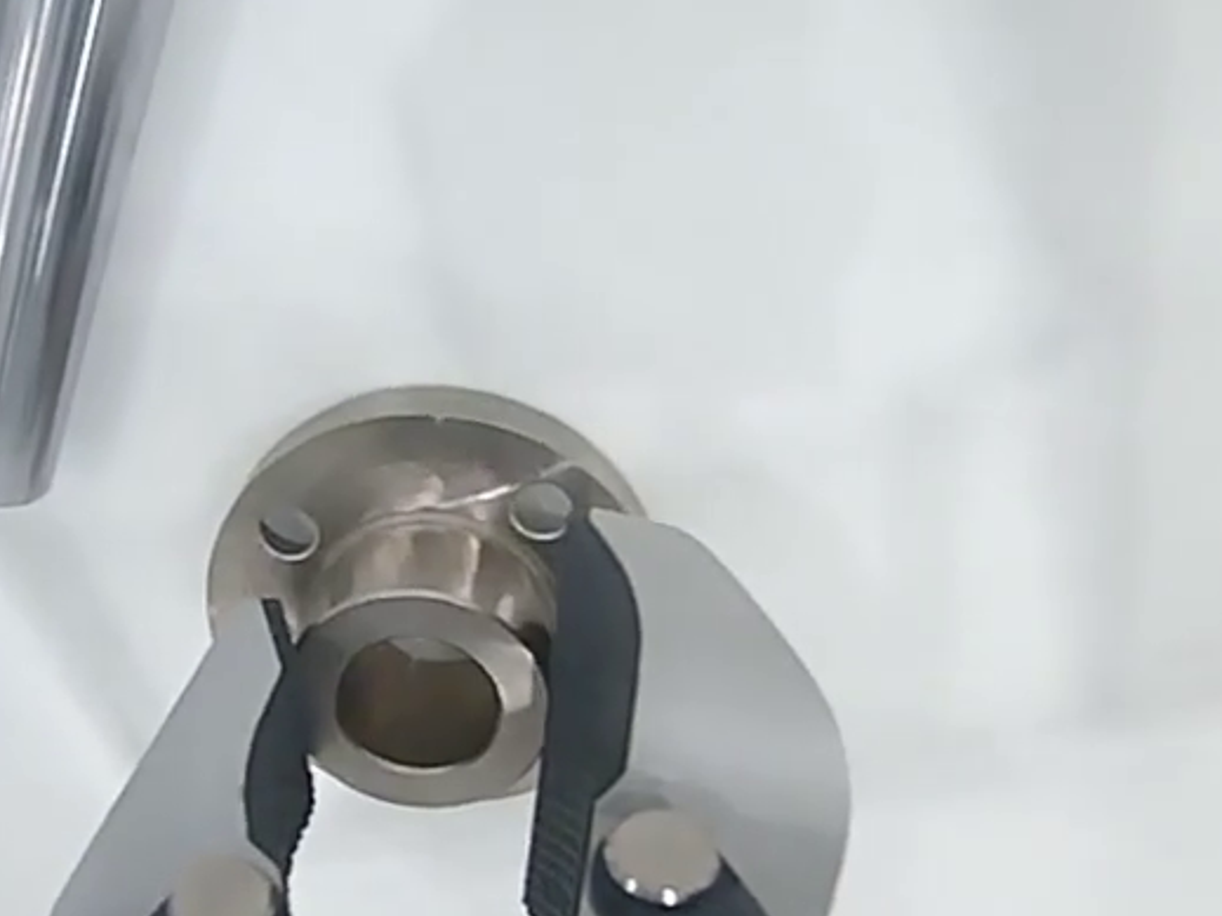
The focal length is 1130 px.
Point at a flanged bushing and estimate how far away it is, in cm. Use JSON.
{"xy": [410, 705], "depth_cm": 13.7}
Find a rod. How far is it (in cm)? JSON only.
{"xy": [57, 22], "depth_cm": 11.2}
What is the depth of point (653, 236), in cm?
13.5
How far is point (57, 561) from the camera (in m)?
0.158
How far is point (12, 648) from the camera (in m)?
0.165
